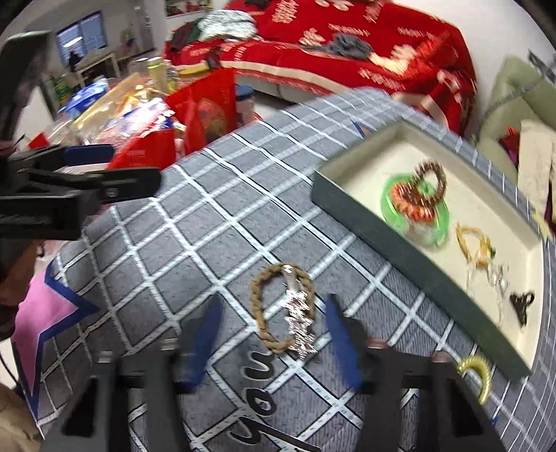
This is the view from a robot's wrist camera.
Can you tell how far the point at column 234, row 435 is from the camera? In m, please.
It's 0.095 metres away.
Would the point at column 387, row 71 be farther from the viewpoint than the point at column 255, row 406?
Yes
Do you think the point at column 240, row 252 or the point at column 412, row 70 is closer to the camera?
The point at column 240, row 252.
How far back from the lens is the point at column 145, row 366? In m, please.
0.057 metres, roughly.
